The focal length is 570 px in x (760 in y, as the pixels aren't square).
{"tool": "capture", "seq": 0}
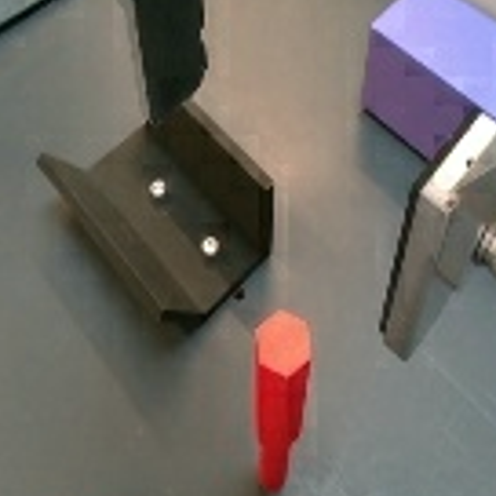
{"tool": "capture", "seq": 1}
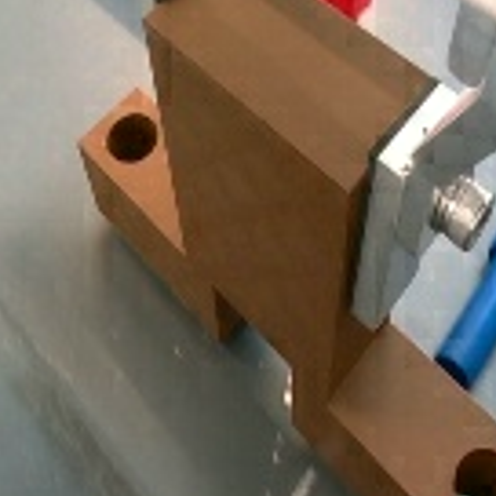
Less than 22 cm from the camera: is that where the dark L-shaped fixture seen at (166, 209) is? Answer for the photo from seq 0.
Nope.
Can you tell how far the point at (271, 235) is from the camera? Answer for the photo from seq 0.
About 35.3 cm.
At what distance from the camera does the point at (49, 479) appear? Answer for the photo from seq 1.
17.0 cm from the camera.
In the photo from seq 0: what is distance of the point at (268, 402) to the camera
Close to 22.8 cm.
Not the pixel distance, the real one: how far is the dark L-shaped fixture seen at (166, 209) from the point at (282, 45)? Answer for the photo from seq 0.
Roughly 15.4 cm in a straight line.
